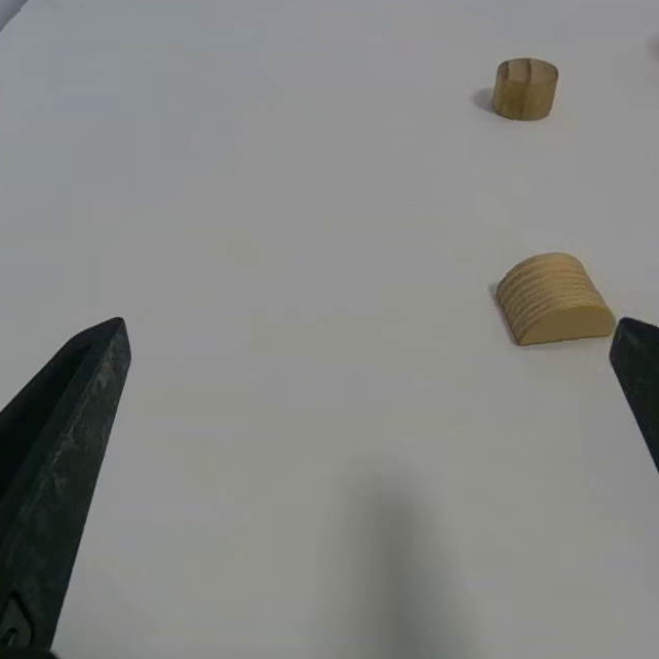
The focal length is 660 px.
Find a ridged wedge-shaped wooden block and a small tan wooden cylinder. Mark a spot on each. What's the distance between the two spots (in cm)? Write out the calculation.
Ridged wedge-shaped wooden block: pixel (550, 303), depth ≈ 23.2 cm
Small tan wooden cylinder: pixel (528, 77), depth ≈ 34.1 cm
Gap across the image ≈ 12.8 cm
Depth gap = 34.1 - 23.2 = 10.9 cm
Distance = sqrt(gap across the image^2 + depth gap^2) = sqrt(12.8^2 + 10.9^2) = 16.8 cm
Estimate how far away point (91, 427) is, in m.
0.102
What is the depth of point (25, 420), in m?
0.093
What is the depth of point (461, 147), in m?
0.336
